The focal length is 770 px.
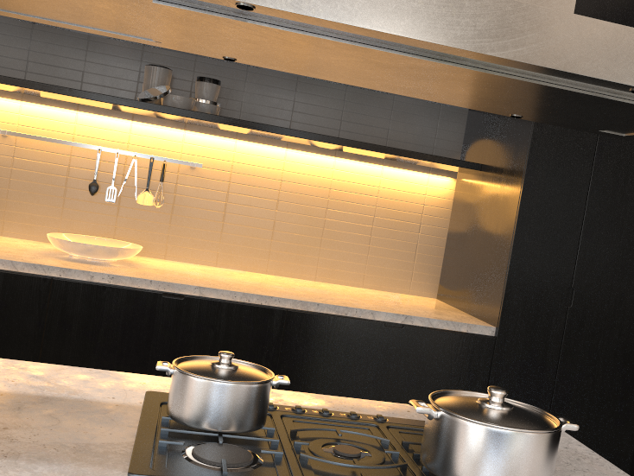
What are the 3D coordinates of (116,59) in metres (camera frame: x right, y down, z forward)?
(-1.16, -1.04, 4.48)

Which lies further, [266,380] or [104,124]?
[104,124]

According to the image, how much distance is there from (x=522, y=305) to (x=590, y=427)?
78cm

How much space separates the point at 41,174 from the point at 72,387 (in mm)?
3045

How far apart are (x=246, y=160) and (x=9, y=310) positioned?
168 cm

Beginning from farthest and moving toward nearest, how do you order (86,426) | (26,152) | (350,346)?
(26,152) → (350,346) → (86,426)

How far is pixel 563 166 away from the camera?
3895mm

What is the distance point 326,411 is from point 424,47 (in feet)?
3.00

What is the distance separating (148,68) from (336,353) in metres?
1.92

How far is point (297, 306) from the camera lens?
12.3 feet

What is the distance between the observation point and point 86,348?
358 centimetres

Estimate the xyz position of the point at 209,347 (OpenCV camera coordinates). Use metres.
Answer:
(-0.51, 0.52, 3.67)

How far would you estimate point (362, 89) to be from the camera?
4.72m

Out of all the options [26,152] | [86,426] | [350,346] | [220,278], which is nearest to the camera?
[86,426]

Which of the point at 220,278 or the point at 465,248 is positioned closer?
the point at 220,278

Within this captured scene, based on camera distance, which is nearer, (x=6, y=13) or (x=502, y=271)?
(x=6, y=13)

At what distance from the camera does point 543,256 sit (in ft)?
12.8

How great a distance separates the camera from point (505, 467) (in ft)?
4.45

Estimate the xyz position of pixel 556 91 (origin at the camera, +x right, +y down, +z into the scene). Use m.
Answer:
(0.42, -0.26, 1.31)

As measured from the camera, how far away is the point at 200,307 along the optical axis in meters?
3.65

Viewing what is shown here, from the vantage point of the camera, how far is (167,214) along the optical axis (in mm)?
4593

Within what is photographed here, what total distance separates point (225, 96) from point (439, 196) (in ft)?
4.83

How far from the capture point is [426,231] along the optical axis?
4.86 meters
